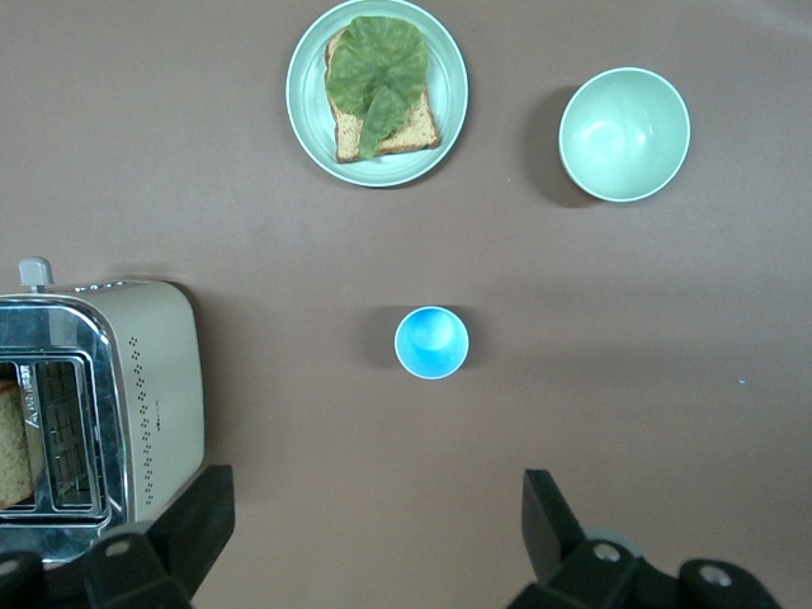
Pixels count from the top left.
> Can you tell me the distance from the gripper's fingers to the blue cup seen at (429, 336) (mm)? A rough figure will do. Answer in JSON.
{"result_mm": 427}
